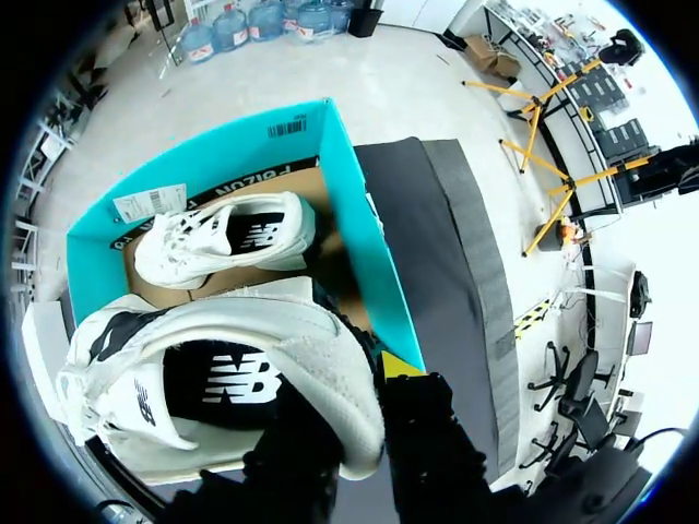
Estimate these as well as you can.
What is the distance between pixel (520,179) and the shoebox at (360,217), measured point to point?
Around 189.2 centimeters.
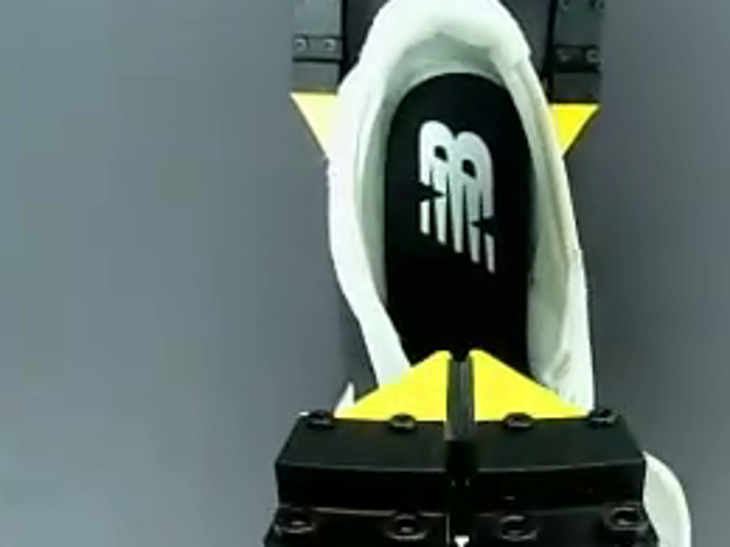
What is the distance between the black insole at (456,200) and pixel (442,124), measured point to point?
Around 3.0 centimeters.
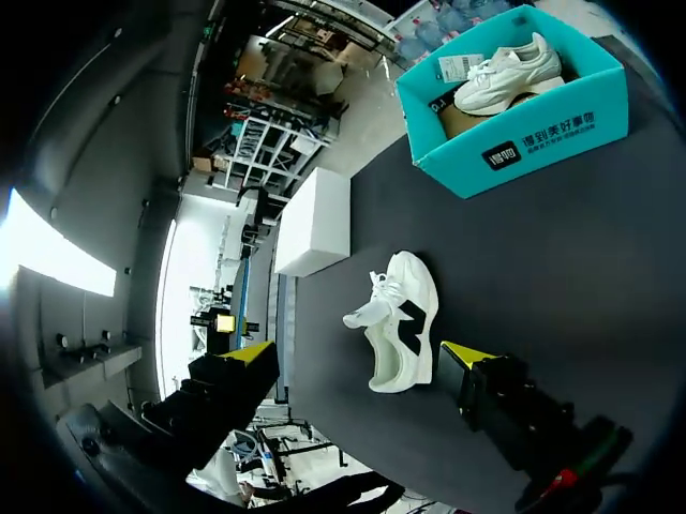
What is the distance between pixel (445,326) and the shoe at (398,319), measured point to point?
Around 9.9 centimeters.
